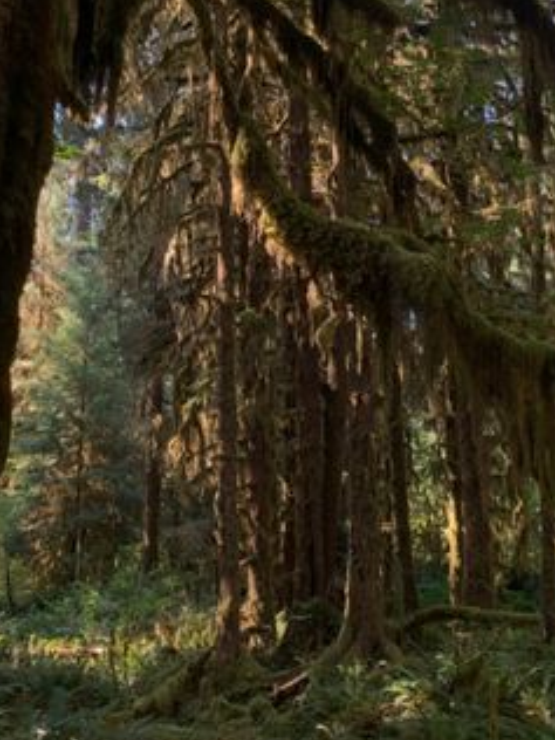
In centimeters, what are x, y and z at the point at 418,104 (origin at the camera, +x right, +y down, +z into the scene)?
(155, -292, 1192)

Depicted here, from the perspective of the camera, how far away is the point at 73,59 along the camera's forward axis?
7562mm

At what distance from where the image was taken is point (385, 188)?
9.07m

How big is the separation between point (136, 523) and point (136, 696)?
18618 mm

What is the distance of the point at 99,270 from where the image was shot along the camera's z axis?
28.7 meters

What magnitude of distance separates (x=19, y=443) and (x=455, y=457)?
1751 centimetres

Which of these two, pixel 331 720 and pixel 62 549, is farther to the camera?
pixel 62 549

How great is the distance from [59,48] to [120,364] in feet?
75.3

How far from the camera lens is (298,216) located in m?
7.00

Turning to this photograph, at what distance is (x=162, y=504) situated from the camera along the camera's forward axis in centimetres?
3040

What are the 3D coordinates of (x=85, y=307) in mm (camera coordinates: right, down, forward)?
(-5011, -1641, 28915)

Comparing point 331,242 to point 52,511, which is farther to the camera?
point 52,511

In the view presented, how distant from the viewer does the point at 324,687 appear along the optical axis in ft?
32.0

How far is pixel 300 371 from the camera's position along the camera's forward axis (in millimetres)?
14256

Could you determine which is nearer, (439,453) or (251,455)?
(251,455)

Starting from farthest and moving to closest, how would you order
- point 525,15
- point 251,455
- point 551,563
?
point 251,455 > point 551,563 > point 525,15

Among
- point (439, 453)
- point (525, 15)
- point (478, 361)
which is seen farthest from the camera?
point (439, 453)

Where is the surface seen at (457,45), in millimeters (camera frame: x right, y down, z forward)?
(2010, -3606, 11995)

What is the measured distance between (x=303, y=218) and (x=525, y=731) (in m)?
3.94

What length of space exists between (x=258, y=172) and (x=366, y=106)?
1.88 metres

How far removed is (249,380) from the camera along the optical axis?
15.4 m

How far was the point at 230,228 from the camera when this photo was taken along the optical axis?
35.7 feet

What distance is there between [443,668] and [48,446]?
20089mm
